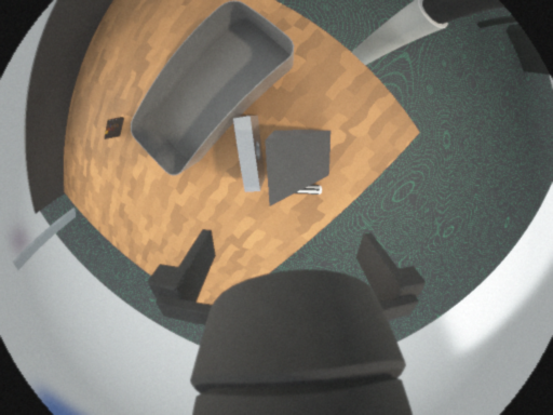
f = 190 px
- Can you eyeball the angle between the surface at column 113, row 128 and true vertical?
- Approx. 11°
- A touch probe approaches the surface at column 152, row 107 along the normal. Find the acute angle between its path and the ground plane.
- Approx. 0°
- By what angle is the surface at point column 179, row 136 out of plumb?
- Approx. 90°
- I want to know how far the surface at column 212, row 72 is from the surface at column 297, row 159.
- Approx. 242 mm
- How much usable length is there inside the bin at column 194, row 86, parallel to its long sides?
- Approx. 301 mm
